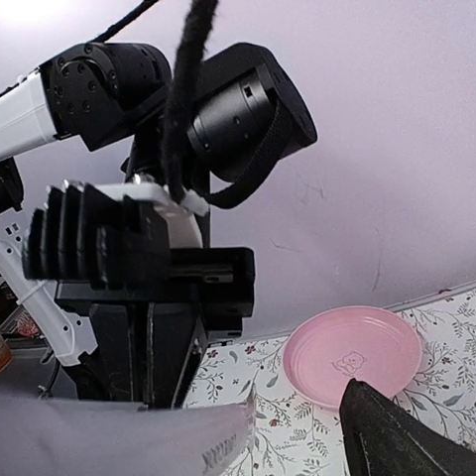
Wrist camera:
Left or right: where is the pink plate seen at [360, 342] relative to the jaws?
Right.

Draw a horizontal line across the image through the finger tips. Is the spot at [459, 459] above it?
No.

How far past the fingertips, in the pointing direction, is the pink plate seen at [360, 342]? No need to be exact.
~27cm.

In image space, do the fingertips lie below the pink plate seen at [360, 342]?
Yes.

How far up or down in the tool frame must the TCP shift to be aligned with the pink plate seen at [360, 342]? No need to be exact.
Down: 24cm.

